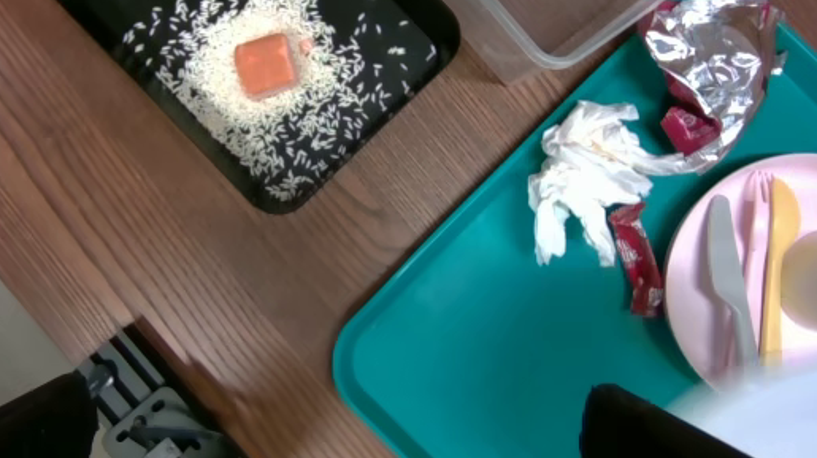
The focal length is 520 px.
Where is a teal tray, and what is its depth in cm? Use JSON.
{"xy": [481, 344], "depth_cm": 38.6}
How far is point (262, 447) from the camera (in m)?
0.398
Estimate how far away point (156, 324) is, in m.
0.398
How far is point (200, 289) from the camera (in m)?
0.395
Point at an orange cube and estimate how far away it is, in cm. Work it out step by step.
Position in the image: (265, 67)
Edges: (238, 75), (293, 58)
Size in pixels = √((293 − 238)² + (75 − 58)²) = 58 px
True size ≈ 4.0 cm
Distance = focal length × true size / size in pixels = 520 × 4.0 / 58 = 35.9 cm
